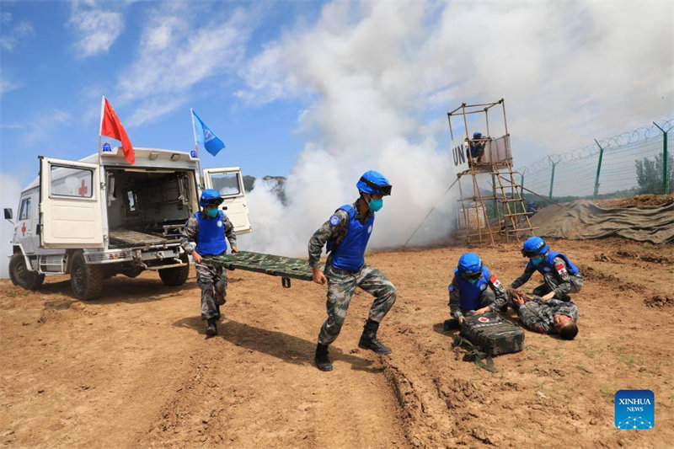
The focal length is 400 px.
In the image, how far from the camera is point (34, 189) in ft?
29.6

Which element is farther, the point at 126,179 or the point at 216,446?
the point at 126,179

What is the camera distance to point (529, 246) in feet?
18.2

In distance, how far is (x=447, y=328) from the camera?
17.3ft

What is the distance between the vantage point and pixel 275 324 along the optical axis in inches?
244

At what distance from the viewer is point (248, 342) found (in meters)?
5.44

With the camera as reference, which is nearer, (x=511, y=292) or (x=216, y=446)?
(x=216, y=446)

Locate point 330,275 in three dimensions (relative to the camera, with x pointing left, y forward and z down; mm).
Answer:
(68, 4320, 546)

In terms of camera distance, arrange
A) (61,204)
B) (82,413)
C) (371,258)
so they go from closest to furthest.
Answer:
(82,413)
(61,204)
(371,258)

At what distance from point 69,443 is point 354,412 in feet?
7.80

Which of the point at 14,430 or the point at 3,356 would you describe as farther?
the point at 3,356

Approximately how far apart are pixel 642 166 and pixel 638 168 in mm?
211

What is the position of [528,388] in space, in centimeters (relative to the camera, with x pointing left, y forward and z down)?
(-172, 359, 147)

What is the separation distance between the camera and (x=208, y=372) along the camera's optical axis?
446 cm

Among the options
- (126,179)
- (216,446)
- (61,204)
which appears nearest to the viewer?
(216,446)

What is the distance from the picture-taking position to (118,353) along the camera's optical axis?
17.3 ft

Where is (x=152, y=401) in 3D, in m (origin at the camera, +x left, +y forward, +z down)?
(1.82, 3.94, 1.74)

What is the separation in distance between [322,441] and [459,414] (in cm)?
115

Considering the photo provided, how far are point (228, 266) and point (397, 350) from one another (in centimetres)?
238

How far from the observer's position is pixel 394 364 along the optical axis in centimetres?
435

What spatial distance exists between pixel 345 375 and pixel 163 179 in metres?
7.98

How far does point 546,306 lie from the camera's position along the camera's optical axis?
518cm

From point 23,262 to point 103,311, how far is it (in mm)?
4847
